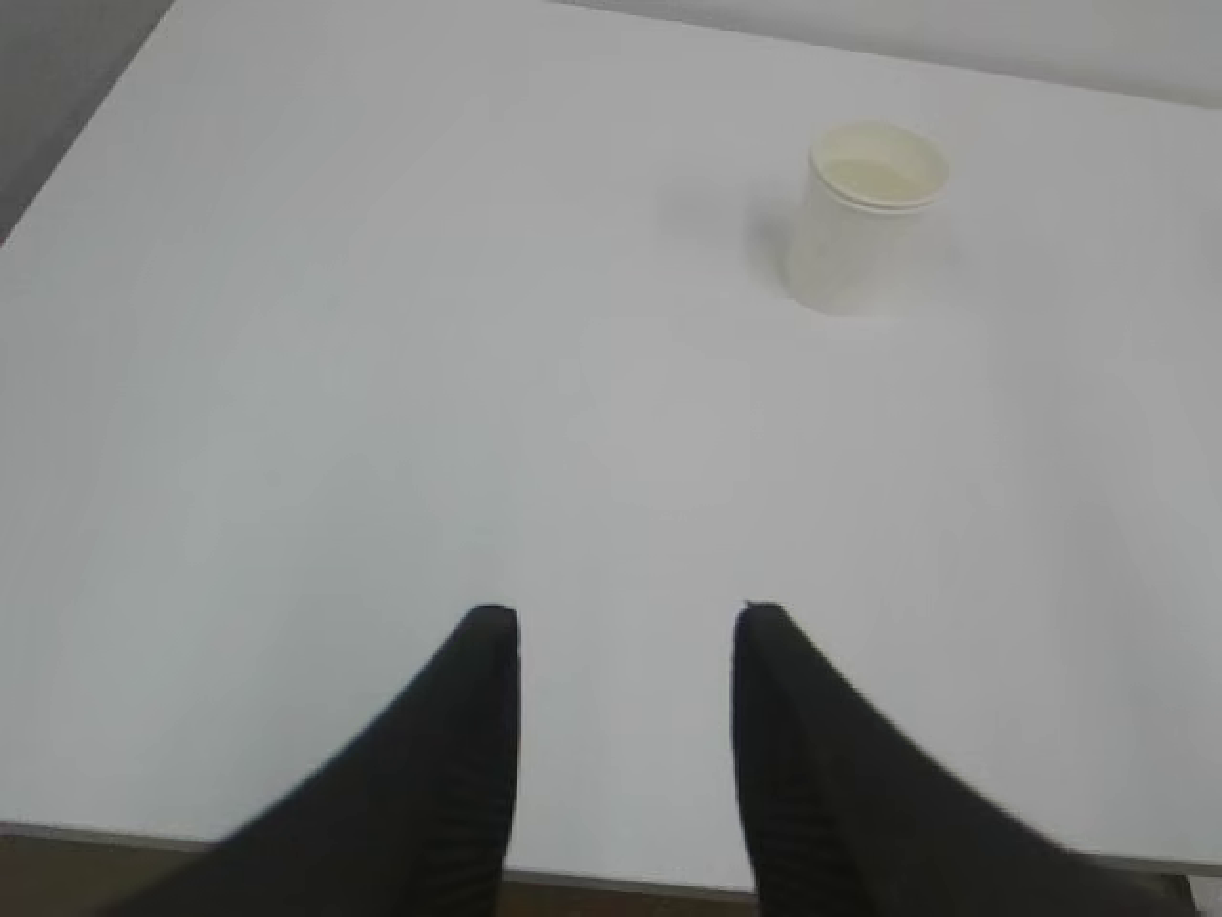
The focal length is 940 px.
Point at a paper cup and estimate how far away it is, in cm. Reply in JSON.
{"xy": [875, 172], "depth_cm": 50.1}
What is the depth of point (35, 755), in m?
0.331
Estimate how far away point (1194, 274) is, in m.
0.587
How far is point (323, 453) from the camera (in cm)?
42.4
